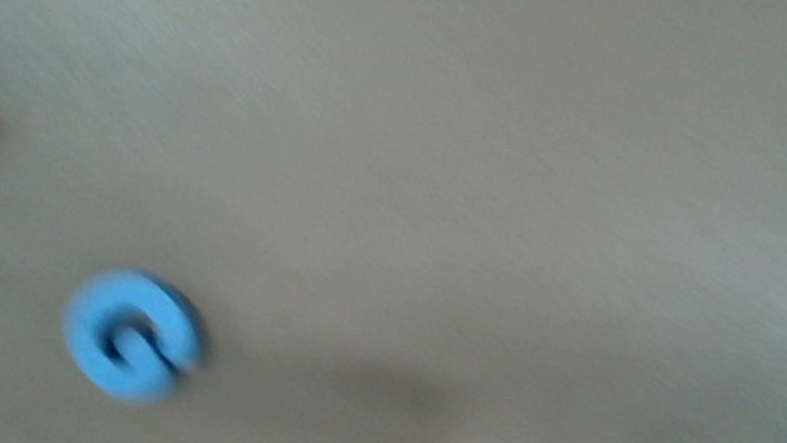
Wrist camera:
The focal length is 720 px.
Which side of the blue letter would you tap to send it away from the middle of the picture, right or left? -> Right.
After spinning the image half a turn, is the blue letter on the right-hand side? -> Yes.
